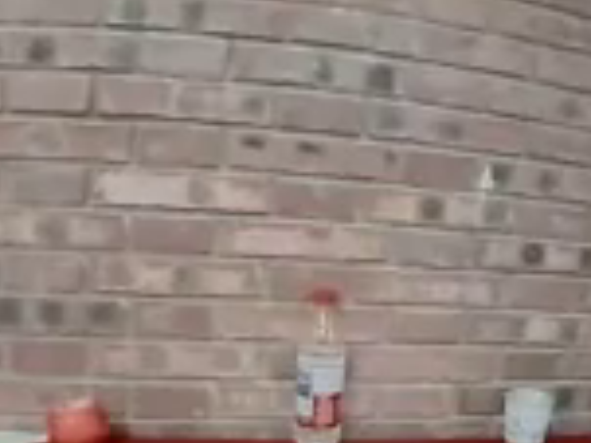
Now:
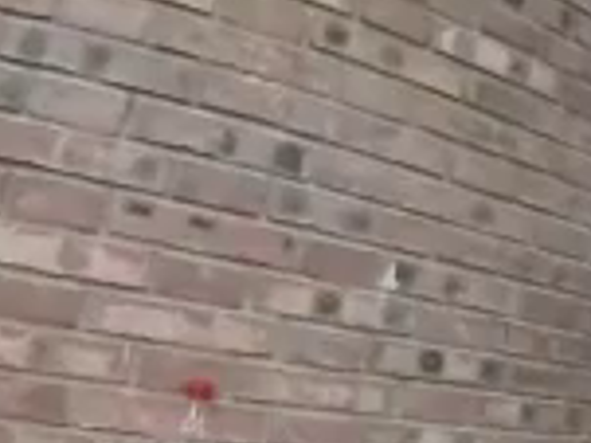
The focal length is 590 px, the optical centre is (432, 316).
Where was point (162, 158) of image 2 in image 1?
[266, 94]
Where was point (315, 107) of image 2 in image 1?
[399, 28]
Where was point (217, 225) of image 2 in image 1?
[324, 148]
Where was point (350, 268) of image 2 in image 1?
[449, 174]
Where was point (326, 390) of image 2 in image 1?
[438, 287]
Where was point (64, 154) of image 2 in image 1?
[179, 103]
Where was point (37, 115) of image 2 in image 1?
[149, 72]
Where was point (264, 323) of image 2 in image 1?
[376, 232]
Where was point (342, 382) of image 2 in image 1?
[452, 279]
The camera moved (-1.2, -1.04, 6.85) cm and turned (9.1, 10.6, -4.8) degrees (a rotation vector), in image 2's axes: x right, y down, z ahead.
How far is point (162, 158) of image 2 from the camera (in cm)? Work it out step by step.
In image 1: (266, 94)
Lens distortion: too large to triangulate
Depth ≈ 65.6 cm
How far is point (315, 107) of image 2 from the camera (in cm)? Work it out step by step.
In image 1: (399, 28)
Lens distortion: too large to triangulate
Depth ≈ 73.3 cm
